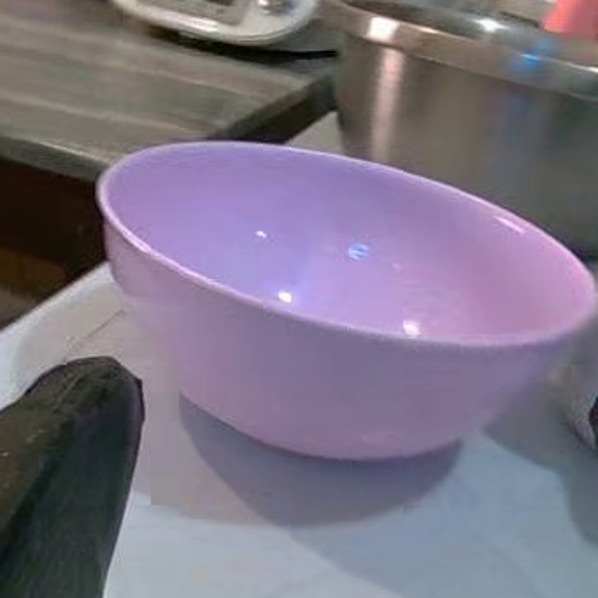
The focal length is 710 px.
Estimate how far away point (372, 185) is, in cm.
26.7
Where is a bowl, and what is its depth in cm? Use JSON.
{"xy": [348, 307], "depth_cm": 27.2}
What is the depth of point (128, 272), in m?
0.18
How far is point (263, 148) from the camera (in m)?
0.26
